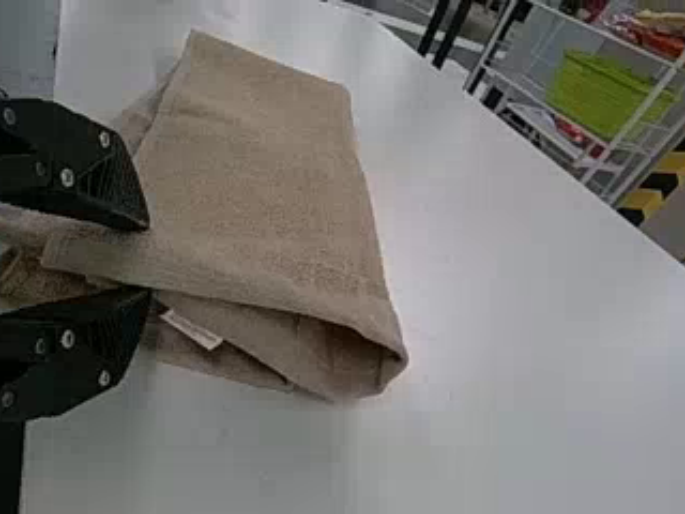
proximity winner pixel column 611, row 298 vs the towel @ column 266, row 183: the towel @ column 266, row 183
pixel column 495, row 369 observed depth: 11 inches
far object pixel column 373, row 380 vs pixel column 559, row 131: pixel column 559, row 131
farther object (pixel column 349, row 114 | pixel column 82, row 431): pixel column 349, row 114
